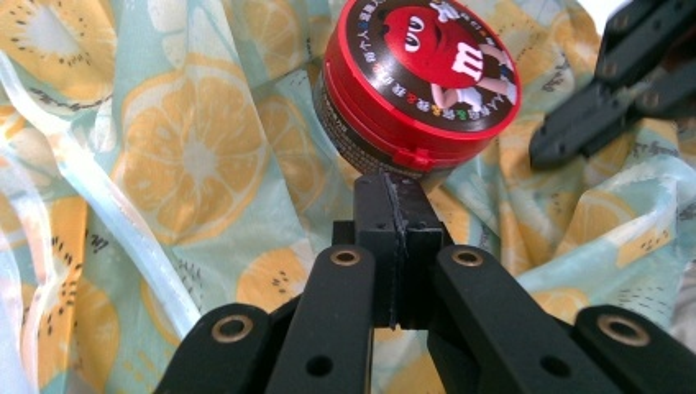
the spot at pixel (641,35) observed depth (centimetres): 15
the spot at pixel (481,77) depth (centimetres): 11
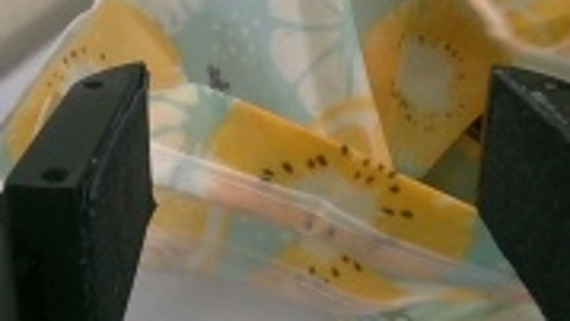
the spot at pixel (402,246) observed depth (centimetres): 16
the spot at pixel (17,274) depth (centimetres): 7
